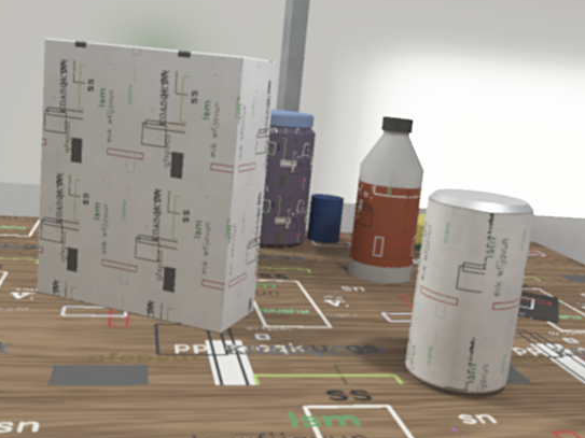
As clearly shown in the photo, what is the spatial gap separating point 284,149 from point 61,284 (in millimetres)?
290

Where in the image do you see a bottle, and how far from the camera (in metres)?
(387,207), 0.666 metres

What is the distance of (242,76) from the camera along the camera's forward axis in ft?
1.556

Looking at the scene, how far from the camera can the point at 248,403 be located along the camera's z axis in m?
0.405

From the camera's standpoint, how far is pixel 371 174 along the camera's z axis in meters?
0.669

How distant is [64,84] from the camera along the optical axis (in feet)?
1.710

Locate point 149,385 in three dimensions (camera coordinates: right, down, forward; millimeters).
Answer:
(-83, 97, 415)

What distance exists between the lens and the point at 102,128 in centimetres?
51.5

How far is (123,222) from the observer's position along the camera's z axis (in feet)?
1.711

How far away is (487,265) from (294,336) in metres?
0.160

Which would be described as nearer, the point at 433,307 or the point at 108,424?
the point at 108,424

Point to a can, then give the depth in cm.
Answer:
[468,290], 42.5 cm

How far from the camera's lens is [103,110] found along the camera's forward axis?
513 millimetres

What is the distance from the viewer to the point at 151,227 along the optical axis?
1.686ft

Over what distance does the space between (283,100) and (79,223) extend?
142.3 cm

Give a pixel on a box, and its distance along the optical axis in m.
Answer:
[153, 180], 0.507 m

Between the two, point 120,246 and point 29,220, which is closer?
point 120,246

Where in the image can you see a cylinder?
[324,219]

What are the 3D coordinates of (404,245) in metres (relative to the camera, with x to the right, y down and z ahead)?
(0.107, 0.026, 0.678)

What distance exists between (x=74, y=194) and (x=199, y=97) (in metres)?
0.127

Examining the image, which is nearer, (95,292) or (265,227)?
(95,292)
